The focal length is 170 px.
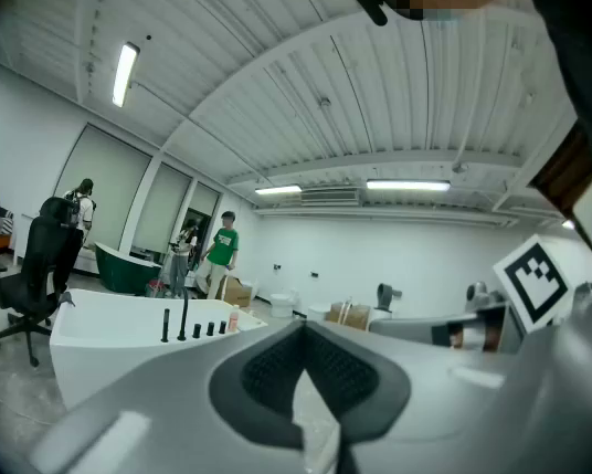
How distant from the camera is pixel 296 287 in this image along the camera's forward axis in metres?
3.792

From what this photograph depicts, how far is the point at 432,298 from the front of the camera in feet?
7.810

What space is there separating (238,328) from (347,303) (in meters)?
1.907

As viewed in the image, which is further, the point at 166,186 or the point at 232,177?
the point at 232,177

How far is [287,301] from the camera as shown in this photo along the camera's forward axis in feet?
10.687

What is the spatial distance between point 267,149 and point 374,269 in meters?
2.935

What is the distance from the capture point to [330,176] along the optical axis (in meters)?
2.839

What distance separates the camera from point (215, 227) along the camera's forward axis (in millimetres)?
3828

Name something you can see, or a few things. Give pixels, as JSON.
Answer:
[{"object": "bathtub", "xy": [119, 336]}]

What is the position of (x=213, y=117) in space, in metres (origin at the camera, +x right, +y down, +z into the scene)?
(-1.149, -1.665, 1.885)

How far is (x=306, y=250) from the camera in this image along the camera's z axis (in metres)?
3.939

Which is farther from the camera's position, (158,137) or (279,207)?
(279,207)

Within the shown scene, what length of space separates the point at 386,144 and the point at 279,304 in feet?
10.598

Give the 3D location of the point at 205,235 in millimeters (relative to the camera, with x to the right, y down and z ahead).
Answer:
(-2195, -30, 3760)

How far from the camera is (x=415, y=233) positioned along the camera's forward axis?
2.830 meters

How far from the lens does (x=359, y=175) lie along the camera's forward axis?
2.590 m

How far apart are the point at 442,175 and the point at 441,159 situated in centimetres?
60.4

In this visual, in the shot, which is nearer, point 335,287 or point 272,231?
point 335,287
